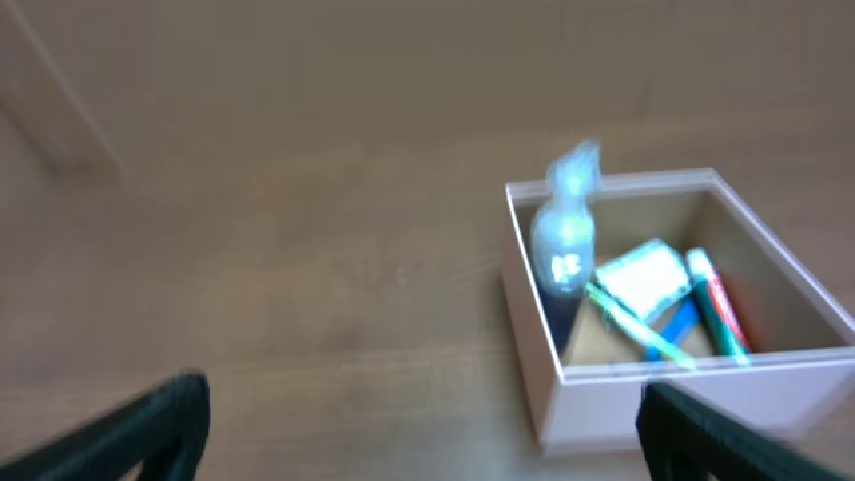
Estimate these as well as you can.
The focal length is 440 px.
the box at (677, 206) horizontal offset from tool tip ... Right: 23.2 cm
forward distance from the fingertips along the gripper's axis to the box at (677, 206) ... 30.5 cm
